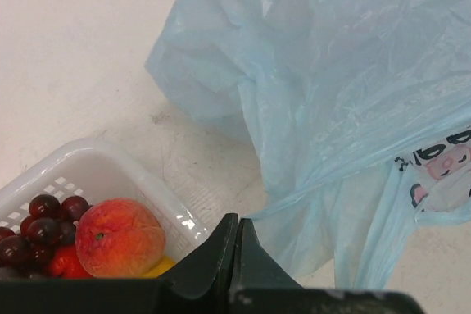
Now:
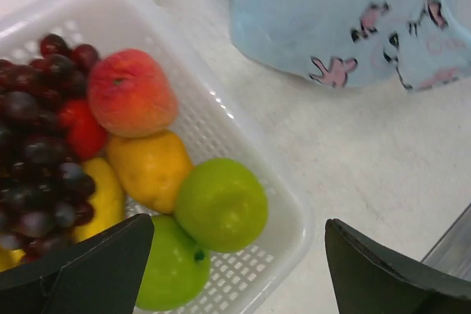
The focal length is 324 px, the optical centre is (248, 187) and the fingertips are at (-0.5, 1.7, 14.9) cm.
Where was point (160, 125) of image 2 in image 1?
[142, 269]
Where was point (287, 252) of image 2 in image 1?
out of view
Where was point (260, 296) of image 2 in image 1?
out of view
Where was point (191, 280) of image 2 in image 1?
out of view
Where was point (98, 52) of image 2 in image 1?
[85, 200]
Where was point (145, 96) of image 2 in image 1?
[123, 249]
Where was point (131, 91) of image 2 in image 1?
[110, 246]
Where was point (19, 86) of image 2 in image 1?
[4, 259]
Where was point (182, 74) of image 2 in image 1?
[159, 210]
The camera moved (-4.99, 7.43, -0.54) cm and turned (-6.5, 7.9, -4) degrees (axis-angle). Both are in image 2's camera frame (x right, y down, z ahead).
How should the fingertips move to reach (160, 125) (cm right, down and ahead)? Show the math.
In image 1: (142, 269)
Lens distortion: small
With the camera's turn undone = (142, 269) rotated by (6.5, -7.9, 4) degrees = (88, 225)
Parallax in y = 225 - 125 = 100 px
Pixels from centre = 225 - 187 = 38 px
Depth = (focal length * move down - pixels from centre * move ahead) / parallax = (324 * 7.43 - 38 * (-0.54)) / 100 = (2407.32 - (-20.52)) / 100 = 2427.84 / 100 = 24.3 cm
Right of the camera = (x - centre x) * depth / focal length = (160 - 248) * 24.3 / 324 = -6.6 cm
Down from the camera = (y - centre y) * depth / focal length = (125 - 187) * 24.3 / 324 = -4.7 cm
From the fingertips = (right, down, depth) - fingertips = (-6.6, -4.7, 24.3) - (-0.5, 1.7, 14.9) = (-6.1, -6.4, 9.4) cm
Between the fingers? no
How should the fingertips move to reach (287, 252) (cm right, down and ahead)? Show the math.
In image 1: out of view, so can't triangulate
Estimated depth ≈ 25.7 cm
Right of the camera = (x - centre x) * depth / focal length = (287 - 248) * 25.7 / 324 = 3.1 cm
Down from the camera = (y - centre y) * depth / focal length = (252 - 187) * 25.7 / 324 = 5.2 cm
From the fingertips = (right, down, depth) - fingertips = (3.1, 5.2, 25.7) - (-0.5, 1.7, 14.9) = (3.6, 3.5, 10.8) cm
Between the fingers? no
